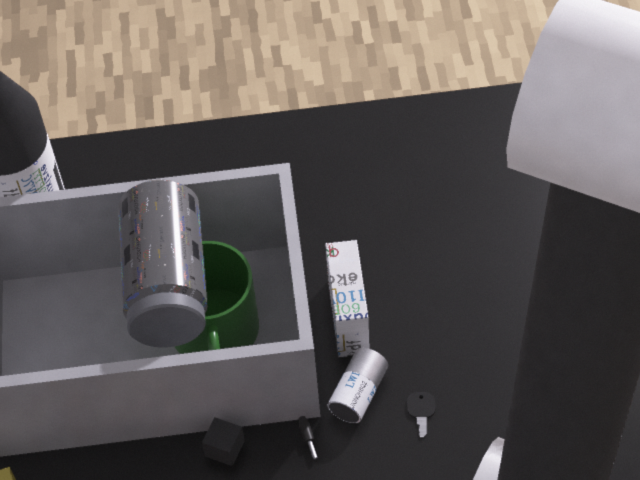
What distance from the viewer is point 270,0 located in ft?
9.441

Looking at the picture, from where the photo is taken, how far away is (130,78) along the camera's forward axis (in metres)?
2.777

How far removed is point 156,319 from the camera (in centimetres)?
123.1

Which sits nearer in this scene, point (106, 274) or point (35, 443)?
point (35, 443)

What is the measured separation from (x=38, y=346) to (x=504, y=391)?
43.7cm

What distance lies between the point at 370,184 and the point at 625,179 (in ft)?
2.504

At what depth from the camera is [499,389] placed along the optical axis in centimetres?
133.1

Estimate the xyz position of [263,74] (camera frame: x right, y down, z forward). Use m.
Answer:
(-0.107, -0.313, 2.767)

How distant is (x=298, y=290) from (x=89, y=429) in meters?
0.226

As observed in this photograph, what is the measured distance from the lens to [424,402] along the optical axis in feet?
4.343

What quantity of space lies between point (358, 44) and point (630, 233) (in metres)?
2.073

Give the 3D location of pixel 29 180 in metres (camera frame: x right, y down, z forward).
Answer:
(-0.264, -0.054, 1.326)

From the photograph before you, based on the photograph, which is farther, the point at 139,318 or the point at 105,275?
the point at 105,275

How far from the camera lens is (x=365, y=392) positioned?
1.304 m

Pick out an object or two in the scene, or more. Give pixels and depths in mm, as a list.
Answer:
- block (223, 441): 1284 mm
- jar (162, 263): 1238 mm

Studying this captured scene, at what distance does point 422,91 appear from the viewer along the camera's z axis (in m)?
2.725

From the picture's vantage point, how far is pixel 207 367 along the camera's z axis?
1.230 meters

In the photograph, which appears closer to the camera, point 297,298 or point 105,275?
point 297,298
